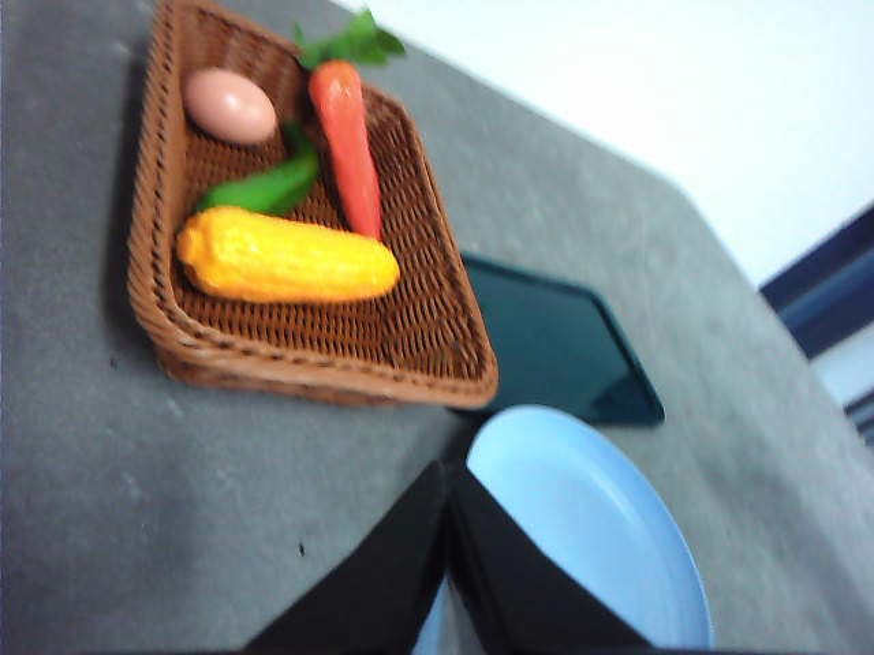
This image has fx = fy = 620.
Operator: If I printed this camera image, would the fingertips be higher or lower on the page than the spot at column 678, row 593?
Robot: The fingertips are higher in the camera image.
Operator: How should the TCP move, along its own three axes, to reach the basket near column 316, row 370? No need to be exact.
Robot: Shift 6 centimeters to the left, 4 centimeters down and 15 centimeters forward.
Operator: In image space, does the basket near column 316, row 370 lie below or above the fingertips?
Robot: In the image, the basket near column 316, row 370 is above the fingertips.
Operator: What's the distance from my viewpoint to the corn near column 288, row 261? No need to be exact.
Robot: Depth: 32 centimeters.
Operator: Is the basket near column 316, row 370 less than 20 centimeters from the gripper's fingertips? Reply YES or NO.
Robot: YES.
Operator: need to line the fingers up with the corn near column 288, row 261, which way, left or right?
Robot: Should be left.
